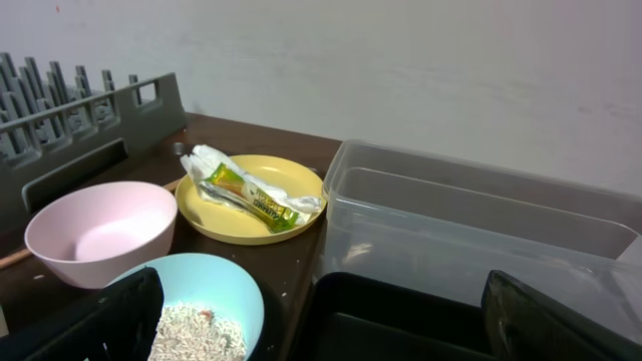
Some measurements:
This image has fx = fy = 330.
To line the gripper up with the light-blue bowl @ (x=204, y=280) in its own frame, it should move 9.6 centimeters to the left and 11.8 centimeters down.
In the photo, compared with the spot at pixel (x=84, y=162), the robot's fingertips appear lower.
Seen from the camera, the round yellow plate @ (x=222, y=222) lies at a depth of 38.1 centimeters.
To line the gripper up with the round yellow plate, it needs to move 11.4 centimeters to the left.
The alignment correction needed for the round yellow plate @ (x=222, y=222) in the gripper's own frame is 11.4 centimeters to the left and 13.3 centimeters down.
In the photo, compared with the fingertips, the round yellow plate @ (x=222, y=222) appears higher.
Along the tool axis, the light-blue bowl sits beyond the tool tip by 13.9 centimeters.
